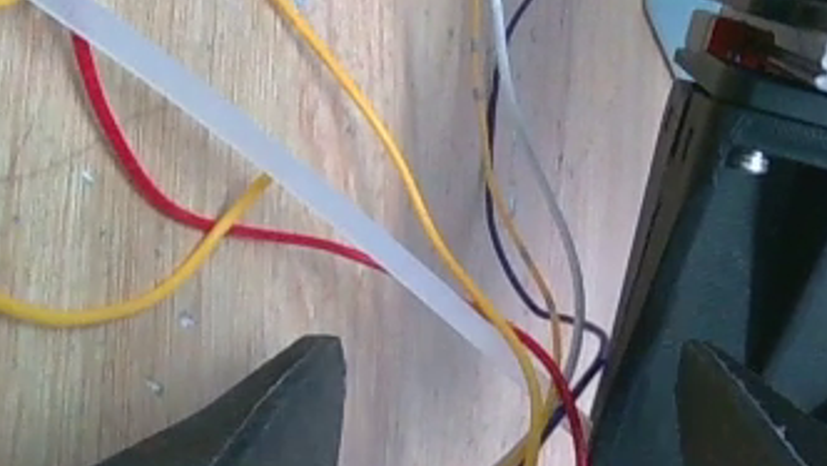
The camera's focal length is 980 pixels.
[request] What's the distance to the whitish plastic strip near <53, 1> from the camera position? Answer in a sentence.
[reply] The depth is 12.4 cm.
[request] The gripper must shift which way to line up with the whitish plastic strip near <53, 1>, left or right? Tell me briefly.
[reply] Left, I think.
